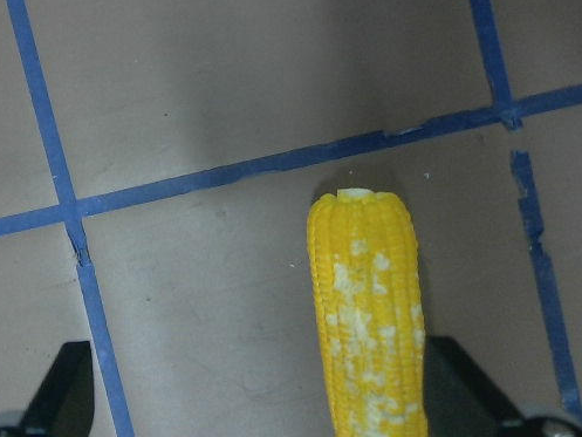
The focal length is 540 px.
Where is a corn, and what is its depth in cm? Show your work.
Location: (361, 231)
Edge pixels: (318, 319), (420, 309)
Span in pixels = √((420 - 318)² + (319 - 309)²) = 102 px
True span ≈ 4.7 cm
Depth = focal length · true span / span in pixels = 540 · 4.7 / 102 = 24.9 cm
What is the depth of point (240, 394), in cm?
30.3
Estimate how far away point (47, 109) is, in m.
0.302
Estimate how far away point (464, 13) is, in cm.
27.9
